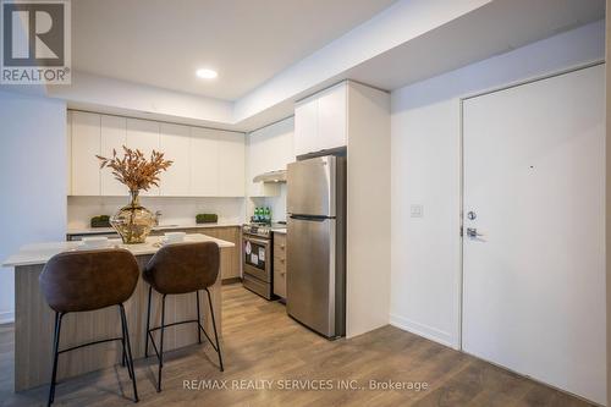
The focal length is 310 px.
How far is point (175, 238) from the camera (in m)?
2.564
